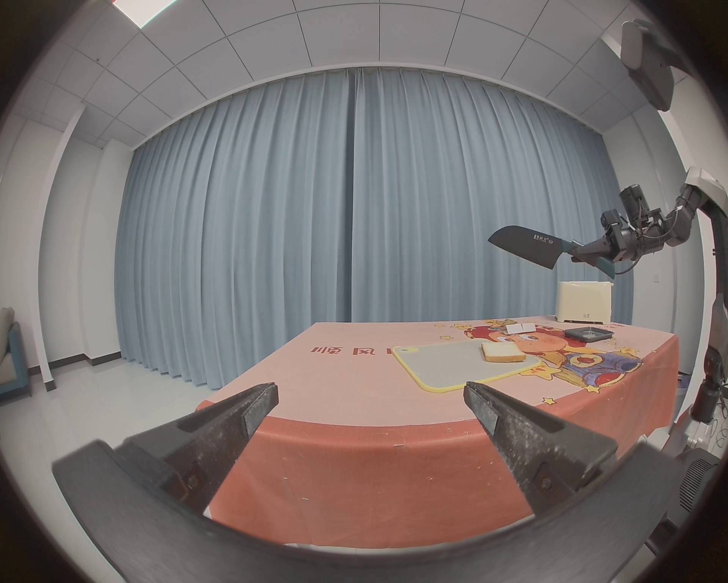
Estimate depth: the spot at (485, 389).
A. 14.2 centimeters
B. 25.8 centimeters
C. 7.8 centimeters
C
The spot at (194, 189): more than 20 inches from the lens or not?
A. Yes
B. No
A
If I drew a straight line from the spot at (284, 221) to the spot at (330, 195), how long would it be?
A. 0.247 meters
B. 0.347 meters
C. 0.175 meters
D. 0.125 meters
B
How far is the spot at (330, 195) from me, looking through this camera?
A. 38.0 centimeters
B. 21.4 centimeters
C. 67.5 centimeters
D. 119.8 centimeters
D
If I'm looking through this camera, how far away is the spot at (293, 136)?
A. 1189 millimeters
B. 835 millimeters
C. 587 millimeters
A
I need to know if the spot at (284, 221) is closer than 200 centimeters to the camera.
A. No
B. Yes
B
